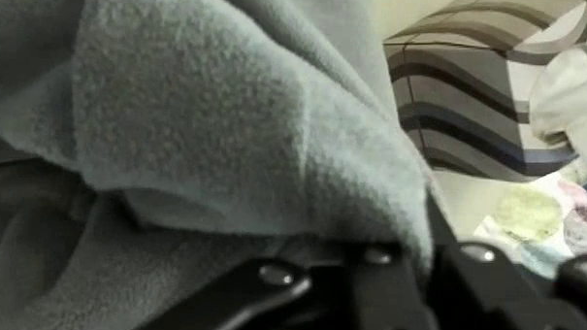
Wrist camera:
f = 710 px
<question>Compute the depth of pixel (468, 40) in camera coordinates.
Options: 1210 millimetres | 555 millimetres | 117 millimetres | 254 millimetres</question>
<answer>555 millimetres</answer>
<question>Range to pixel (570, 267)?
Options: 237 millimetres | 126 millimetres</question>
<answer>126 millimetres</answer>
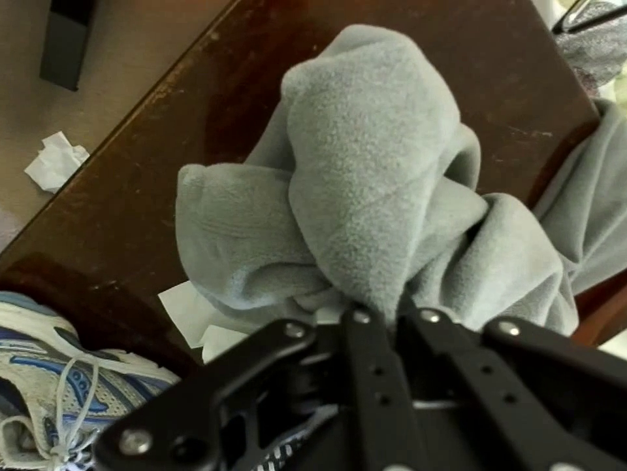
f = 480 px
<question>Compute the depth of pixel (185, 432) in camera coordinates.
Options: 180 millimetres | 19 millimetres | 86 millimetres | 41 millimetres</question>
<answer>86 millimetres</answer>
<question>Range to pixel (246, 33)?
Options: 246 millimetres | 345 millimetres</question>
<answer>345 millimetres</answer>
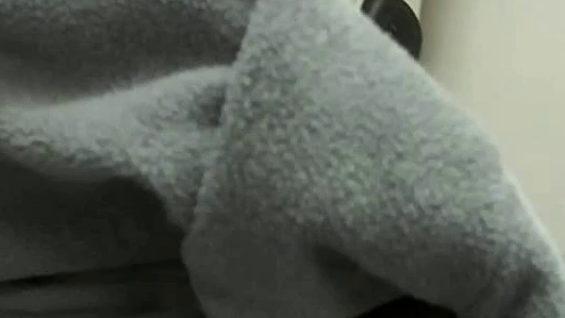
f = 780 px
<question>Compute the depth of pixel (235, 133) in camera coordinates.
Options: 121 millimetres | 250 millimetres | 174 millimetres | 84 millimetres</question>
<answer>121 millimetres</answer>
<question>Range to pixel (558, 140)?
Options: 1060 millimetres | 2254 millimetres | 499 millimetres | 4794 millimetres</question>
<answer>1060 millimetres</answer>
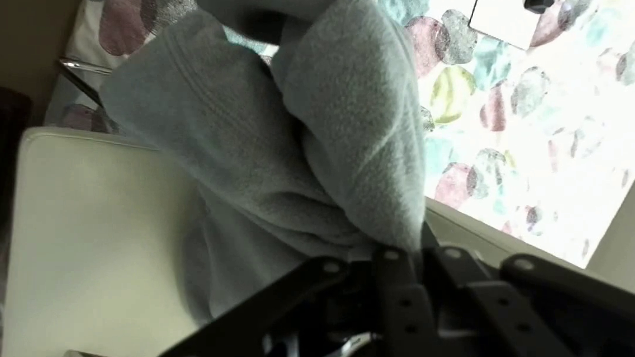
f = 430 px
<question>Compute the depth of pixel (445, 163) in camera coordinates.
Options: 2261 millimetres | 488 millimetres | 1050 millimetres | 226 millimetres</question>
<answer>1050 millimetres</answer>
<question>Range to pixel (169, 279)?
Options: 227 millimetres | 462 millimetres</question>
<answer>462 millimetres</answer>
